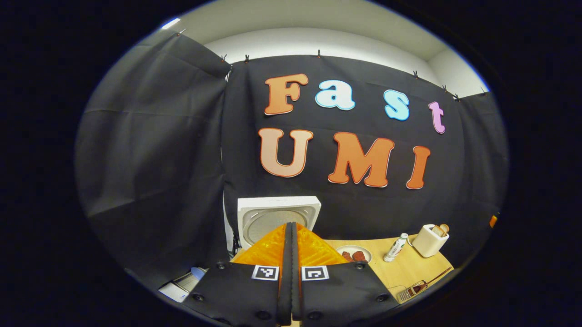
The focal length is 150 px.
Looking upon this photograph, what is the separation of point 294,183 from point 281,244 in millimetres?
616

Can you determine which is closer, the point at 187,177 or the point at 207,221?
the point at 187,177

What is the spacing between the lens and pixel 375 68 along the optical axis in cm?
57.7

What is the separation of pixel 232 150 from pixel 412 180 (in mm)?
1046

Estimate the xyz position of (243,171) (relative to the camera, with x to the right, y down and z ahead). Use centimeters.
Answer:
(-27.5, 5.1, 80.3)

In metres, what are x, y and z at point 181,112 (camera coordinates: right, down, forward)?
(-0.541, -0.287, 0.521)

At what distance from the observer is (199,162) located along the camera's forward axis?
2.337 feet

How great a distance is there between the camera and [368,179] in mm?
640

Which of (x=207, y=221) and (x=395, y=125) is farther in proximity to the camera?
(x=207, y=221)

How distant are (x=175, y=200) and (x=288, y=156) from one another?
648 millimetres

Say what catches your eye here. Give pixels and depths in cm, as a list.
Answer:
- bottle (394,247): 45.0 cm

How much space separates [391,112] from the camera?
591mm

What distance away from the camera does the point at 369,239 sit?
66.1cm

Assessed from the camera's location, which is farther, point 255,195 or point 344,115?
point 255,195

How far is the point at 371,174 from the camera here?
2.084 ft

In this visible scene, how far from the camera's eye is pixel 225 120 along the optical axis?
2.589 feet

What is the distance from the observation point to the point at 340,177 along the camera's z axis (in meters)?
0.669

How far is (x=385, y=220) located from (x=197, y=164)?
3.630ft
